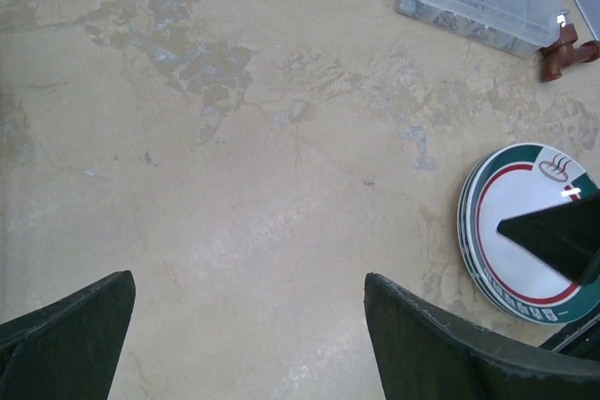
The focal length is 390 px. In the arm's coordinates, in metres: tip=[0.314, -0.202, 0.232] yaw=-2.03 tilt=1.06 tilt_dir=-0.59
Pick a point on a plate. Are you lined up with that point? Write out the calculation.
Plate: pixel (528, 179)
Where the gripper would land, going straight down: (203, 289)
Offset right in the picture ≈ 0.371 m
Offset up in the picture ≈ 0.129 m
Picture right, in the arm's axes = (cos(yaw), sin(yaw)) = (cos(-2.03), sin(-2.03)) = (-0.443, -0.896)
Picture up, in the arm's axes = (-sin(yaw), cos(yaw)) = (0.896, -0.443)
Move = offset right * picture right + offset up * picture up = 0.371 * (-0.443, -0.896) + 0.129 * (0.896, -0.443) = (-0.049, -0.390) m
Goal = tip + move = (0.314, -0.202) + (-0.049, -0.390) = (0.265, -0.592) m
Distance to move = sqrt((-0.049)^2 + (-0.390)^2) = 0.393 m
Lined up (within 0.02 m)? 0.393 >= 0.02, so no
